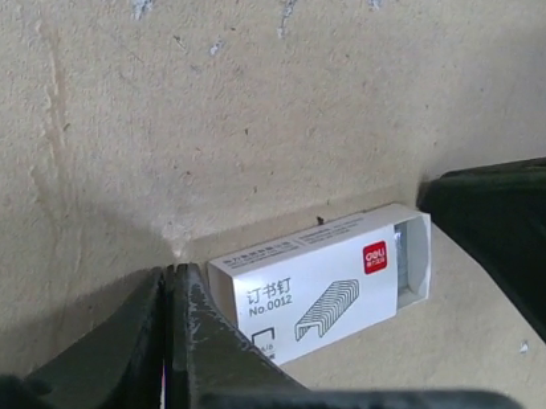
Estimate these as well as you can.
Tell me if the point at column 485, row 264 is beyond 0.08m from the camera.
Yes.
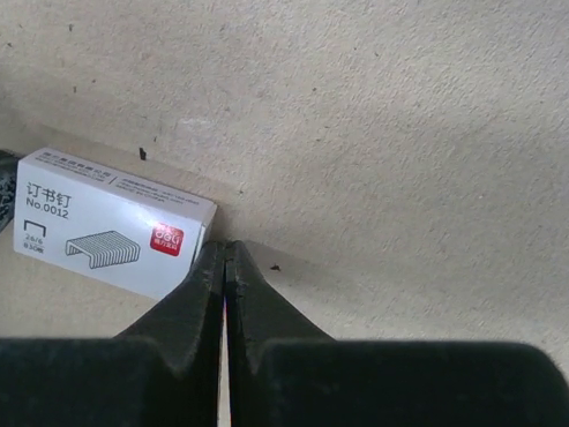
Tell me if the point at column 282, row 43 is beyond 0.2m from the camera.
No.
